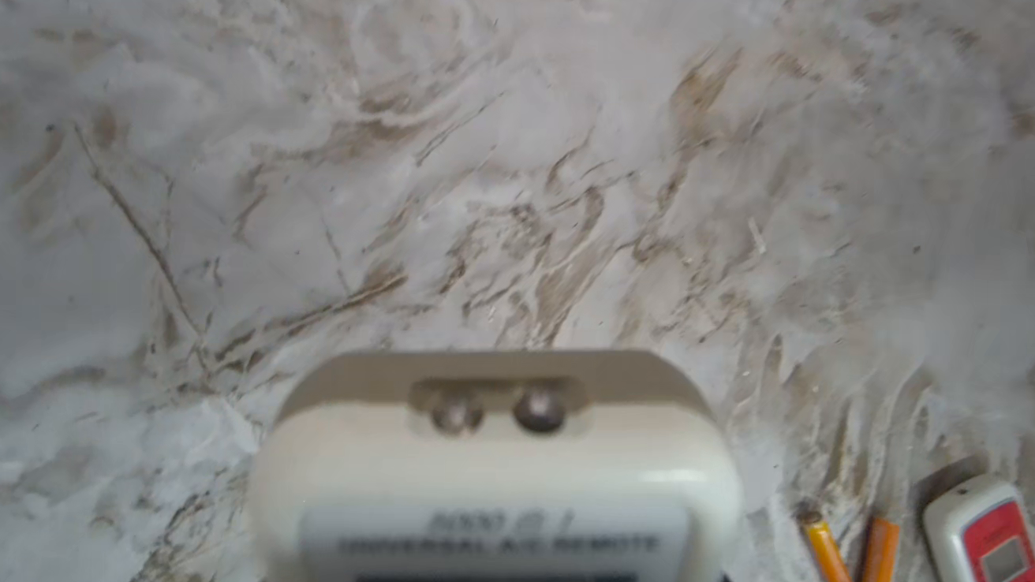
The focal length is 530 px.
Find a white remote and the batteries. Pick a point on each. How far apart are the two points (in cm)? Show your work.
White remote: at (492, 504), depth ≈ 5.0 cm
Batteries: at (879, 571), depth ≈ 25.0 cm
Difference in the image plane ≈ 22.6 cm
Depth difference = 25.0 − 5.0 = 20.0 cm
Total distance = √(difference in the image plane² + depth difference²) = √(22.6² + 20.0²) = 30.2 cm
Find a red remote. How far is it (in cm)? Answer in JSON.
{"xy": [993, 577], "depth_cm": 25.5}
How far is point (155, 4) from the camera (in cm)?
22.1
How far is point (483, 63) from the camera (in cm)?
25.2
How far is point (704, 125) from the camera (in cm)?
27.5
